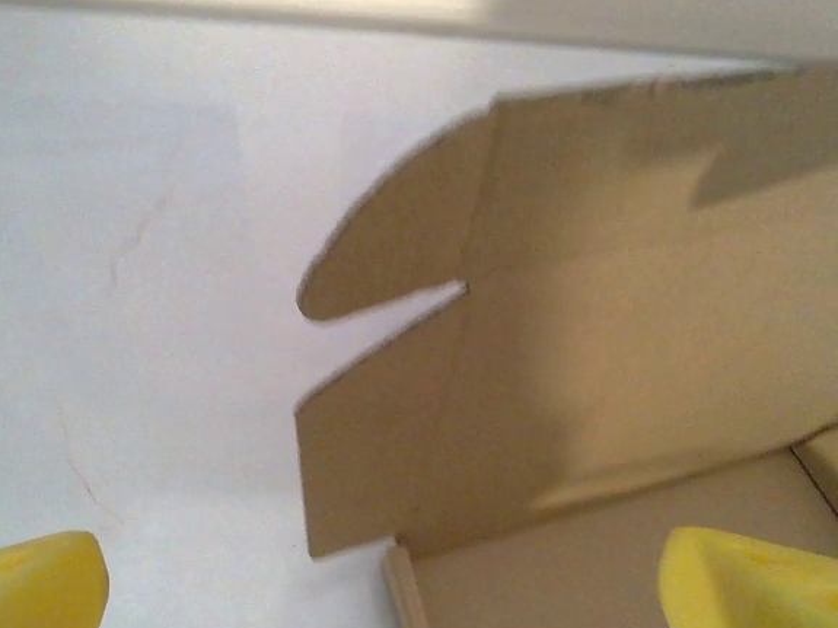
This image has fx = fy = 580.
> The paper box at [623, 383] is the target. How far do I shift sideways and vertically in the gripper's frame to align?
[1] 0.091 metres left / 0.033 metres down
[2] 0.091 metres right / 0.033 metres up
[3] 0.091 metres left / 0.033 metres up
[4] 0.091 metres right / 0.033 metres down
[4]
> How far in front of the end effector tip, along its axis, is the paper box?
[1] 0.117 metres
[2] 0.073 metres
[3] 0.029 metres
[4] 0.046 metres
[1]
